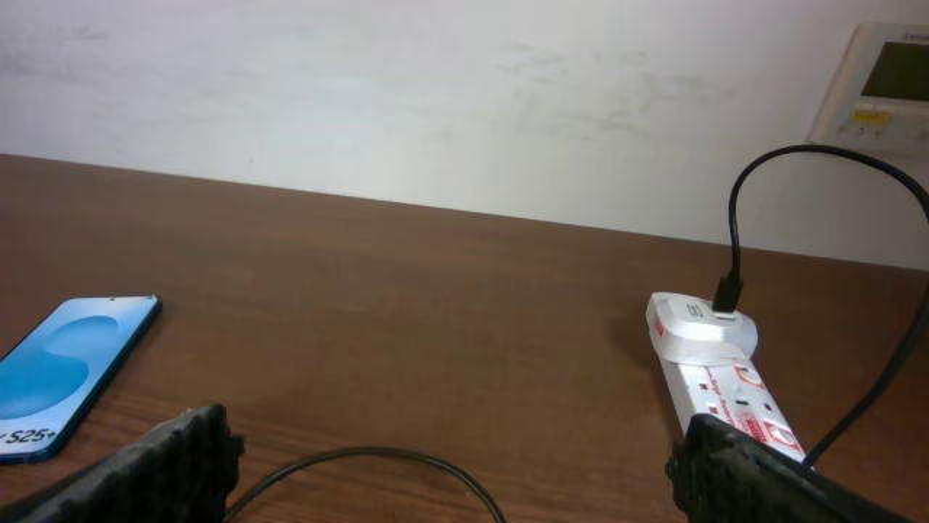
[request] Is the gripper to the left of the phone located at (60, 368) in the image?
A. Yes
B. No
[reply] B
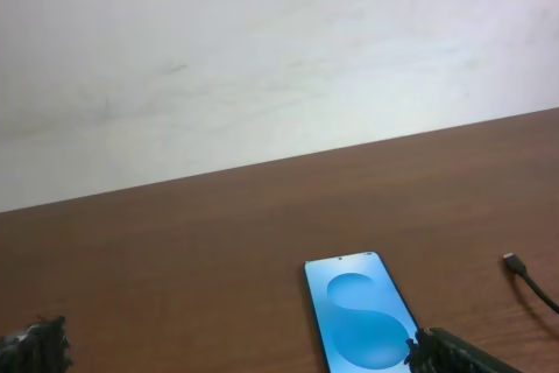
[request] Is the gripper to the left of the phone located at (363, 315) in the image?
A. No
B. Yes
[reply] B
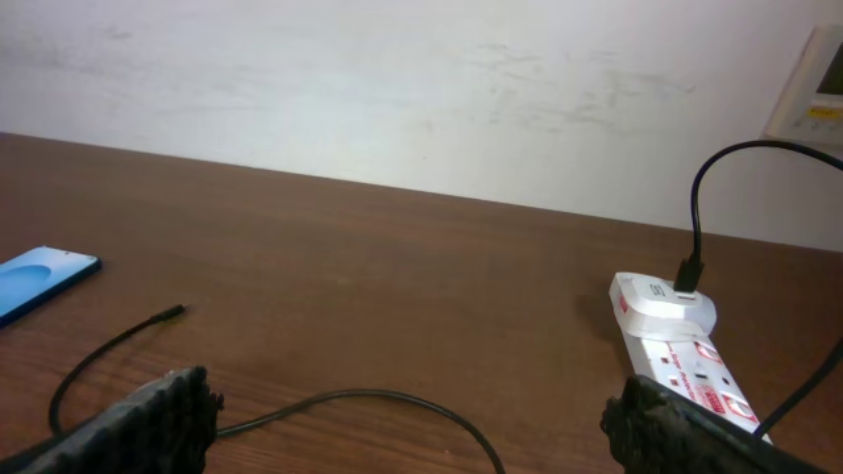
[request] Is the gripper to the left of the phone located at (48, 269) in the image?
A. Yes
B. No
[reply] B
